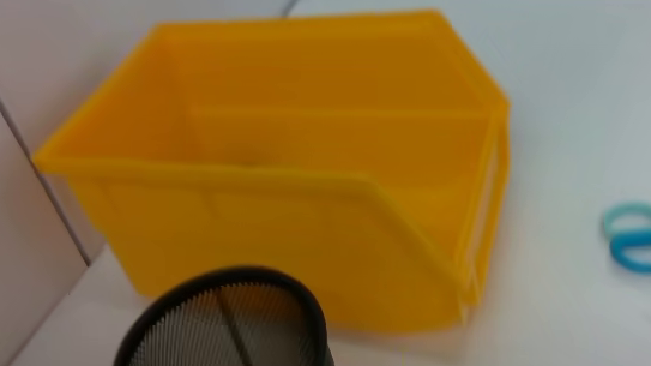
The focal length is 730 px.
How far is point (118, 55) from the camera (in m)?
0.488
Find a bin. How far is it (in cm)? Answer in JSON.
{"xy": [329, 151], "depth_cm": 45.0}
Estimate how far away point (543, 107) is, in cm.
47.5
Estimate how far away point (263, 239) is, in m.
0.352
